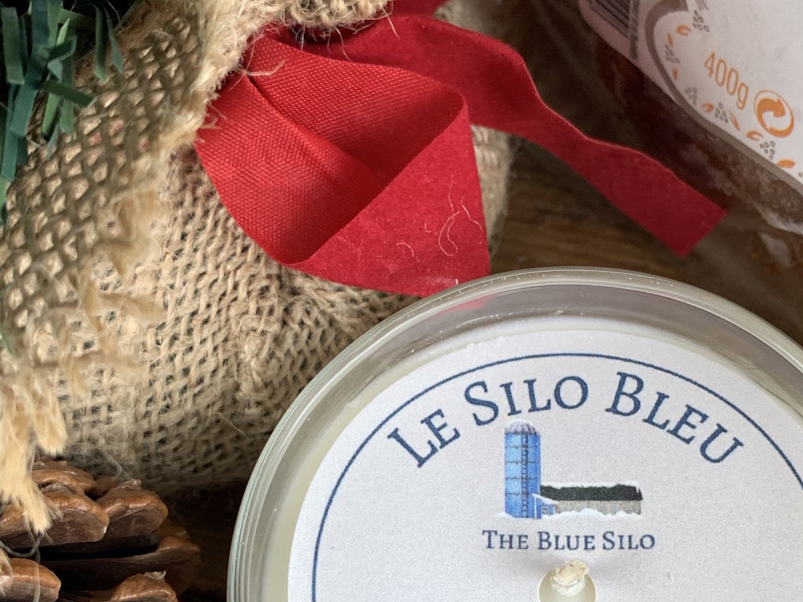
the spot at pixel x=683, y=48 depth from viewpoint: 26.0 centimeters.
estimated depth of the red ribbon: 25.9 centimeters.
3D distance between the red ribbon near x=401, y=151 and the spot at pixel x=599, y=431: 5.0 centimeters.
